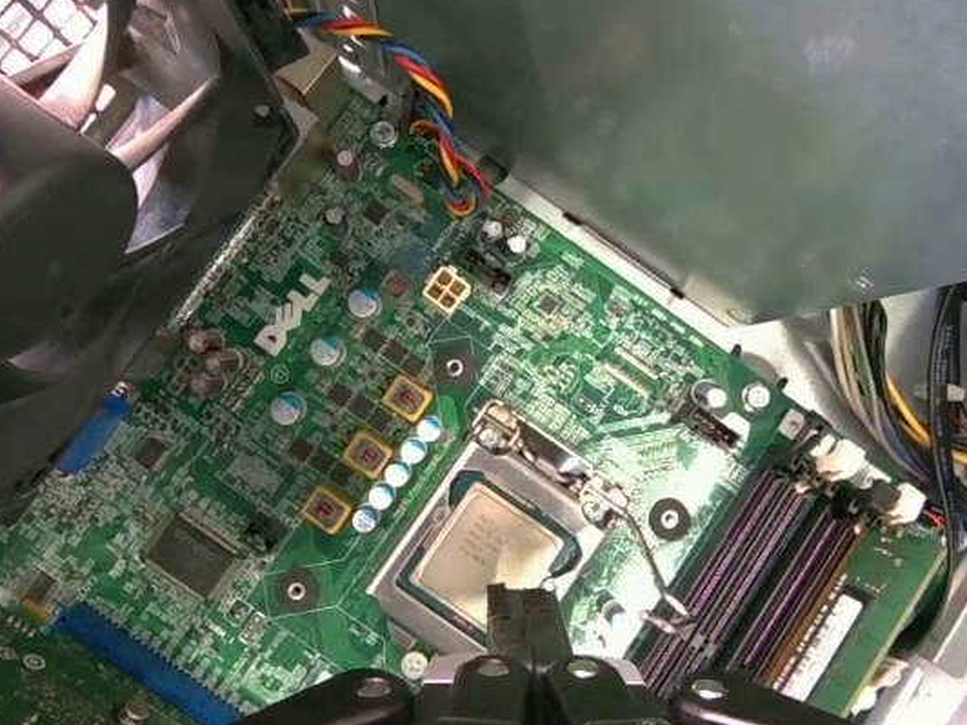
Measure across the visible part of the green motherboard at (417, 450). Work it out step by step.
True size ≈ 16.0 cm
Edges: (216, 694), (583, 250)
Size in pixels = √((583 − 216)² + (694 − 250)²) = 576 px
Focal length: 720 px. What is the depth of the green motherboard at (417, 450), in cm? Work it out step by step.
Depth = focal length × true size / size in pixels = 720 × 16.0 / 576 = 20.0 cm
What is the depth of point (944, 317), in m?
0.200
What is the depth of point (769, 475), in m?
0.202
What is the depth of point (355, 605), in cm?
19.8
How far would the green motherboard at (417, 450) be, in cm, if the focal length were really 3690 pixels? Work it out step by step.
Depth = focal length × true size / size in pixels = 3690 × 16.0 / 576 = 102.5 cm
